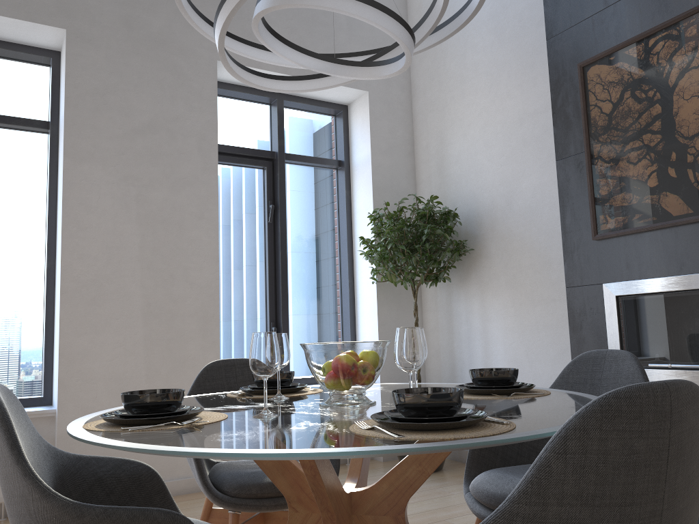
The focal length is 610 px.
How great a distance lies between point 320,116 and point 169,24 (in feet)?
5.02

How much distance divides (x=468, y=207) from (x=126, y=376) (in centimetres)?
270

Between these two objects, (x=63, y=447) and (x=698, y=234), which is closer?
(x=698, y=234)

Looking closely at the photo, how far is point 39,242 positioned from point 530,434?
3.83 metres

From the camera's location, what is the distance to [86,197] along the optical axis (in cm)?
383

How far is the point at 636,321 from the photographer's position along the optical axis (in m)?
3.04

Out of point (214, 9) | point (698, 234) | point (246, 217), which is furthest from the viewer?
point (246, 217)

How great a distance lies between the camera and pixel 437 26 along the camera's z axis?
2.25 meters

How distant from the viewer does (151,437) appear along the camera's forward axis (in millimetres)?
1311

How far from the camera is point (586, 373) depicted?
7.43ft

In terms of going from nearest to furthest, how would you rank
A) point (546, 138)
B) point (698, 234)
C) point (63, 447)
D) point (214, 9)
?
point (698, 234)
point (63, 447)
point (546, 138)
point (214, 9)

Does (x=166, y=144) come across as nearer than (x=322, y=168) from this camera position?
Yes

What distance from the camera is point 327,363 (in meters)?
1.72

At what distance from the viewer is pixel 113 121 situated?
398cm

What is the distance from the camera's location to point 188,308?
13.4 feet

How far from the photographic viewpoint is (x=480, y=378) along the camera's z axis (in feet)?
6.36

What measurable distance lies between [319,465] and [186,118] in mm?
3303

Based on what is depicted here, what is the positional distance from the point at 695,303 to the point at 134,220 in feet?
10.7

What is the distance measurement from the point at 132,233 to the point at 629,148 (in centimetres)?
300

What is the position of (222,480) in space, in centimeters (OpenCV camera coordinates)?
(-46, 80, 221)

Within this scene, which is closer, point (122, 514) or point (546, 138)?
point (122, 514)

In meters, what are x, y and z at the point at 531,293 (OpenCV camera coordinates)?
(1.22, 0.21, 4.05)

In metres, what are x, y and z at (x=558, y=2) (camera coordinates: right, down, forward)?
(1.22, -1.51, 3.52)
